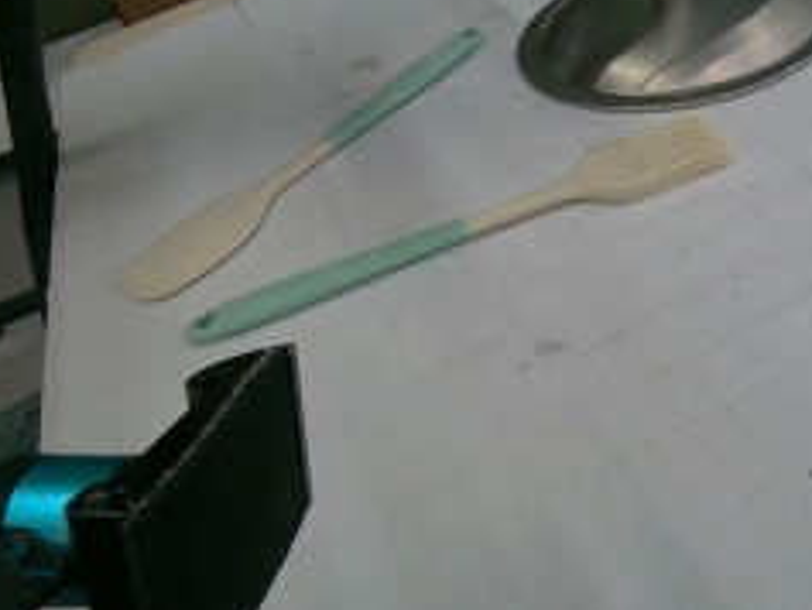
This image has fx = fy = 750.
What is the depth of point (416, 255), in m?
0.266
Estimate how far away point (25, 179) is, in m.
0.395
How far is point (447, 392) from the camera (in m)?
0.224
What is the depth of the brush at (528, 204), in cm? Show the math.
Actual span ≈ 20.2 cm
Opposite edges: (193, 323), (720, 137)
Span in pixels = √((720 - 193)² + (323 - 137)²) = 559 px
Distance = focal length × actual span / span in pixels = 750 × 20.2 / 559 = 27.1 cm
